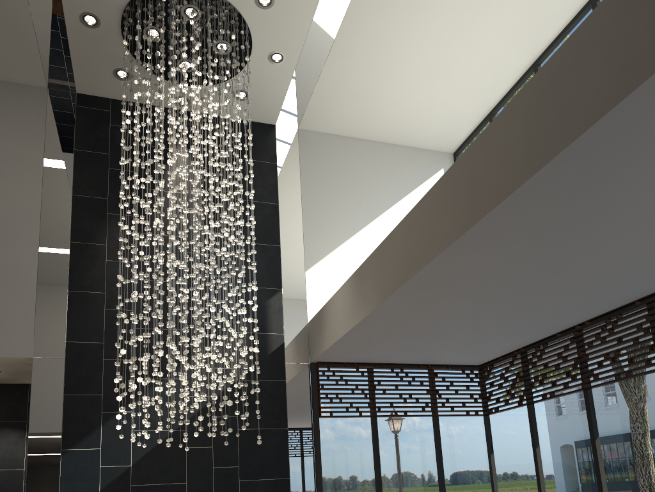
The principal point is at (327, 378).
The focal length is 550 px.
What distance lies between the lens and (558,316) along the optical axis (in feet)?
17.1

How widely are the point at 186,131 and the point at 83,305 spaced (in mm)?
2164

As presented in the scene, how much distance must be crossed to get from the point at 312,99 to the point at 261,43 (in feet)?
3.33

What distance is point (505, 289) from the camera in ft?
14.5

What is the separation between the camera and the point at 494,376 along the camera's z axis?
6.81m

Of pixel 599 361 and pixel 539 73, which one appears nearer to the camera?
pixel 539 73

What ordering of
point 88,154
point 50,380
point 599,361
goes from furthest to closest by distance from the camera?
point 88,154 → point 50,380 → point 599,361

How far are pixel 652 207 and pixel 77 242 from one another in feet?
17.7

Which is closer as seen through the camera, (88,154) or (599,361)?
(599,361)

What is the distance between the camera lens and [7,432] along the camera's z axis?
652cm

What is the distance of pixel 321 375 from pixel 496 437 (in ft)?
7.74

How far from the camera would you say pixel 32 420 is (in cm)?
547

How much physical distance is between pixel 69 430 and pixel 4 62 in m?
3.97

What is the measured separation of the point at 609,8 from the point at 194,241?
3.44 meters

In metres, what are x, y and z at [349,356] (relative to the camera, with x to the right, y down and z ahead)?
(0.25, -0.25, 6.29)

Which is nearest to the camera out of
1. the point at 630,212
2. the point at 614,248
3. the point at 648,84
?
the point at 648,84

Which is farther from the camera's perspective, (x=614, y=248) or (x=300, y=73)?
(x=300, y=73)

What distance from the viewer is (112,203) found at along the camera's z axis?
619 cm

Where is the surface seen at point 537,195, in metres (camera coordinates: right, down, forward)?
(1.14, -0.99, 2.99)

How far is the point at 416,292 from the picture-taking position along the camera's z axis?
172 inches

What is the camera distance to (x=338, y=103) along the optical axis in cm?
674

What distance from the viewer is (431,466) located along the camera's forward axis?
6.73 metres

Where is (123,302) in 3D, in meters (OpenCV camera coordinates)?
(-2.22, -0.83, 5.99)
